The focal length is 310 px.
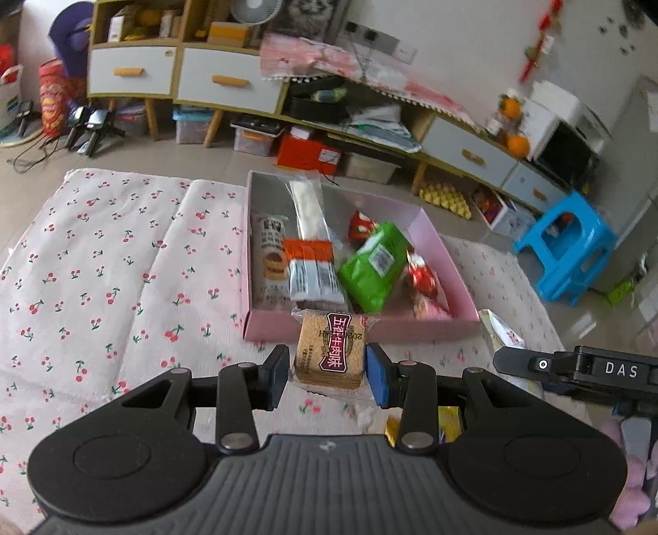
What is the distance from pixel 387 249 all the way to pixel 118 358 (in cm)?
26.9

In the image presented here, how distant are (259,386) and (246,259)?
0.164 metres

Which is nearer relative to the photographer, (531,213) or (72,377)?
(72,377)

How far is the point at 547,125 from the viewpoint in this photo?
91.3cm

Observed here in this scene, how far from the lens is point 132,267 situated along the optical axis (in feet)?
0.831

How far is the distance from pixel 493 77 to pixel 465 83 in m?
0.152

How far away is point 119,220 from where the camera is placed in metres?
0.284

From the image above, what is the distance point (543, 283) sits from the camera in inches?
44.33

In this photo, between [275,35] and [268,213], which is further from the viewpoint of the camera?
[275,35]

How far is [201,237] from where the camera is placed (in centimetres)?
30.6

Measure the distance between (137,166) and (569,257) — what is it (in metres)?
1.717

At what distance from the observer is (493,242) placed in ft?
4.141

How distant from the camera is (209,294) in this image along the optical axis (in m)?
0.266

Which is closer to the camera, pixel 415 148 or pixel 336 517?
pixel 336 517

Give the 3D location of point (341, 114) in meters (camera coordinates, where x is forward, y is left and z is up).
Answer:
(0.951, -0.052, 0.573)

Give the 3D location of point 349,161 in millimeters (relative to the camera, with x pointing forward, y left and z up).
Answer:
(1112, -90, 453)

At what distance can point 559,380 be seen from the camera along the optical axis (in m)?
0.126

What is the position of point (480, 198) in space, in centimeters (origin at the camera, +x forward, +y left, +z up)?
(141.4, -80.7, 42.3)

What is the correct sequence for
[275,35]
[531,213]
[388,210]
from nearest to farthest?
1. [388,210]
2. [275,35]
3. [531,213]

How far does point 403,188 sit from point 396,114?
342mm

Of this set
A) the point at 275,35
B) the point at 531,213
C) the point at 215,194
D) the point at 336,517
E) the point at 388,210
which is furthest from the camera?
the point at 531,213

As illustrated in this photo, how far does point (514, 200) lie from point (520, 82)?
0.604m

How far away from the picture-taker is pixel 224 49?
72.1 centimetres
